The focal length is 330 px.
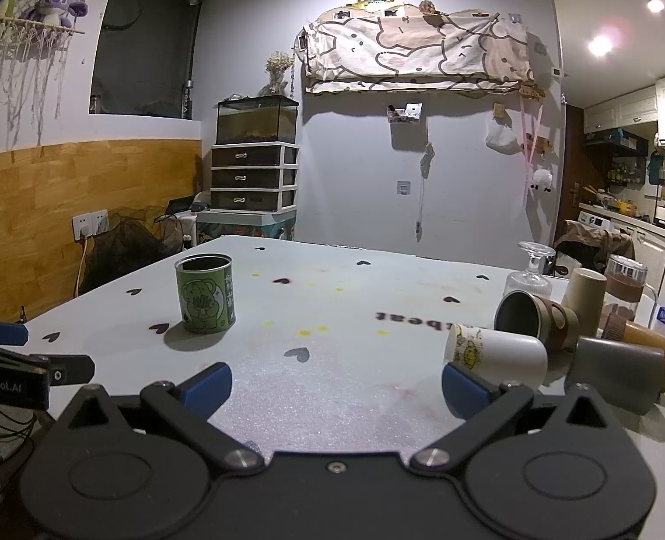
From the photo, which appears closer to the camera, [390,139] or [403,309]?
[403,309]

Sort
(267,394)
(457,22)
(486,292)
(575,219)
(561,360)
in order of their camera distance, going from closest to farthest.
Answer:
(267,394) < (561,360) < (486,292) < (457,22) < (575,219)

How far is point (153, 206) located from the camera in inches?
48.74

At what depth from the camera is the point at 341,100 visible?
4.051 ft

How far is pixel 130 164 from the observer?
1078mm

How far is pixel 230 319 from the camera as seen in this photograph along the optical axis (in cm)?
38.9

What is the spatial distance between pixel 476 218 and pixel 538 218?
0.27 meters

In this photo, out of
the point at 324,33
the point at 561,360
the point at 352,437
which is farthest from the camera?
the point at 324,33

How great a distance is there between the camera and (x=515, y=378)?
0.818ft

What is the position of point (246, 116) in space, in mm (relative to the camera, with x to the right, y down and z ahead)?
(-355, -633, 1203)

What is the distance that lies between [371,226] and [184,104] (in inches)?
44.71

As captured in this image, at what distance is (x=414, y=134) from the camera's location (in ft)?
3.91

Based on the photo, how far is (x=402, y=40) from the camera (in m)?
1.06

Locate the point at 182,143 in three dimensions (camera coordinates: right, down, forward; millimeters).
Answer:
(-713, -607, 1351)

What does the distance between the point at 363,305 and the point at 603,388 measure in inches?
13.46

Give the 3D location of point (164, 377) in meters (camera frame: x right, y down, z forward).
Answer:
(-0.169, 0.105, 0.281)

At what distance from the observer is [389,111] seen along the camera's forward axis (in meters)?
1.17

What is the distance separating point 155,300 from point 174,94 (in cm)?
135.3

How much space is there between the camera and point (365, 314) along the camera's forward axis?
1.461 feet

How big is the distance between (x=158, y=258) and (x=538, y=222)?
143.9 cm

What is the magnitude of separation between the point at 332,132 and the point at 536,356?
1.25 metres

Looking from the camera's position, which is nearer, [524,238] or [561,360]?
[561,360]

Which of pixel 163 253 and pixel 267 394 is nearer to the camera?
pixel 267 394
